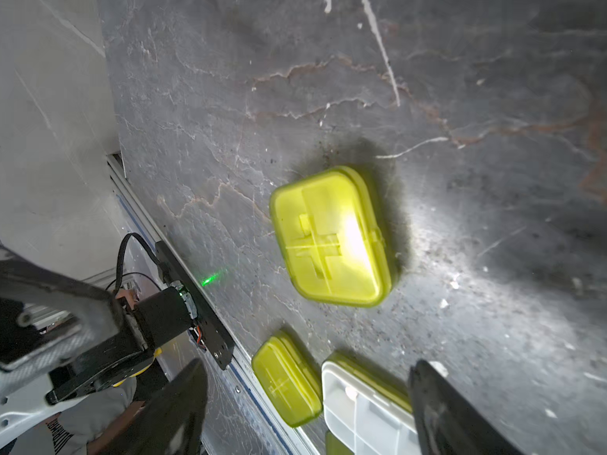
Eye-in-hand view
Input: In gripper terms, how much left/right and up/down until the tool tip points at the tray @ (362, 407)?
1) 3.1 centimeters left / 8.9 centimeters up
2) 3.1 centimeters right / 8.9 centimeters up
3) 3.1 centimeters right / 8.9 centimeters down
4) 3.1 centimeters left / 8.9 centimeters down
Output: 3)
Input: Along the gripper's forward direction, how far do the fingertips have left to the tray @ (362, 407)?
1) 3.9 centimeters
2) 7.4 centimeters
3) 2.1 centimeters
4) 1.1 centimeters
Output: 1)
